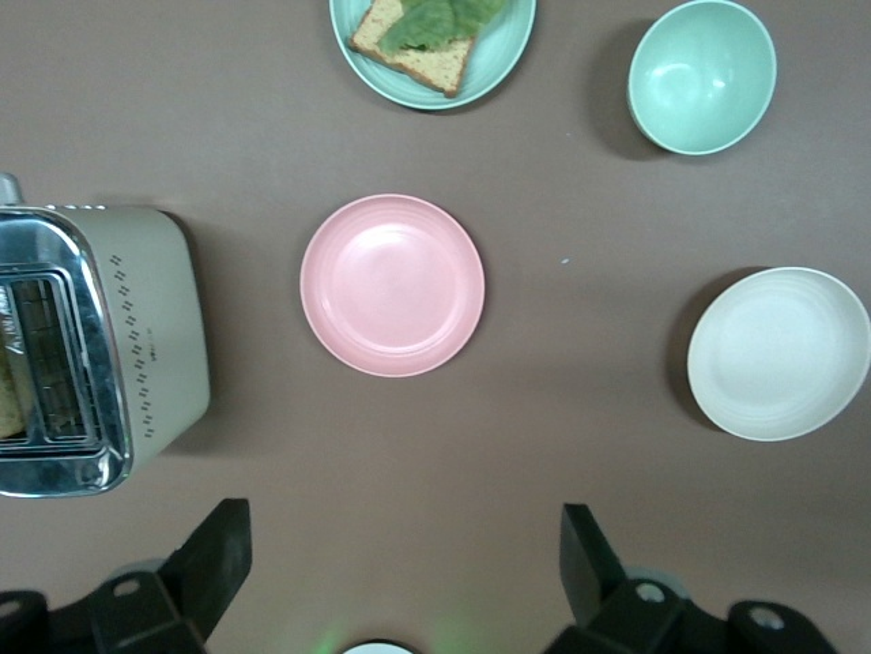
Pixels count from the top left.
Query: Would the plate located at (391,279) go between two walls 0.5 metres apart? Reply YES or NO.
Result: YES
Query: Estimate depth: the plate located at (391,279). [m] Leave out the unit.
Result: 0.590
